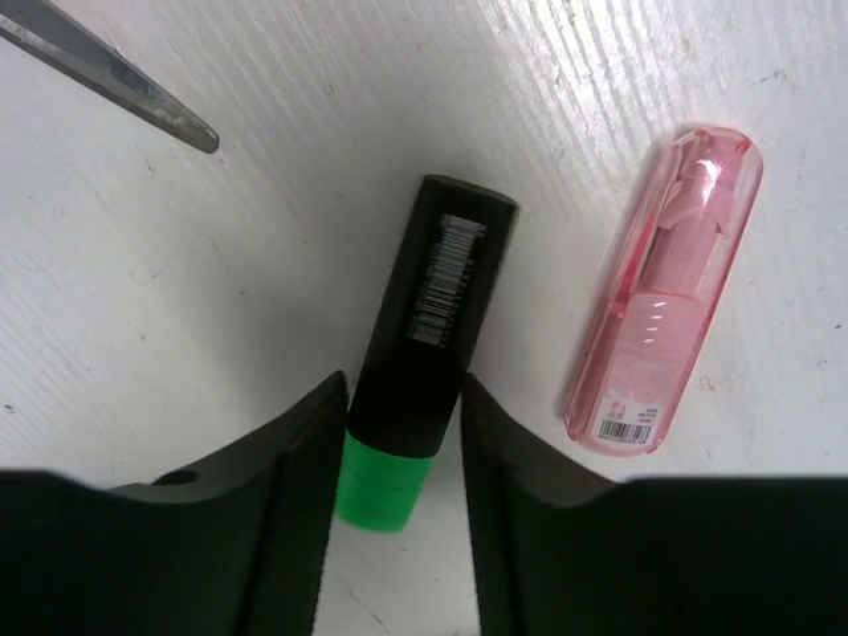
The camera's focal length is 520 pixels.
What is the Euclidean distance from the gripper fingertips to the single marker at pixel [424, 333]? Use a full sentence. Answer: The gap between the jaw tips and the single marker at pixel [424, 333] is about 0.026 m.
